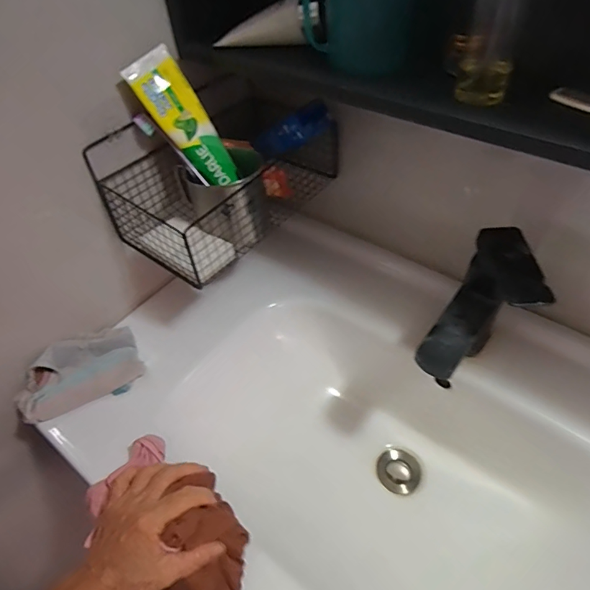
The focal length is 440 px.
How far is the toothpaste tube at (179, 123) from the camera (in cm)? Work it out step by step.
Opposite edges: (141, 56), (227, 185)
True size ~ 18.1 cm
Size in pixels = sqrt((227 - 141)**2 + (185 - 56)**2) = 155 px
Depth = focal length * true size / size in pixels = 440 * 18.1 / 155 = 51.4 cm
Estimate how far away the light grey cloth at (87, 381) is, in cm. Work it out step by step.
Opposite edges: (15, 403), (138, 350)
True size ~ 16.7 cm
Size in pixels = sqrt((138 - 15)**2 + (403 - 350)**2) = 134 px
Depth = focal length * true size / size in pixels = 440 * 16.7 / 134 = 54.8 cm
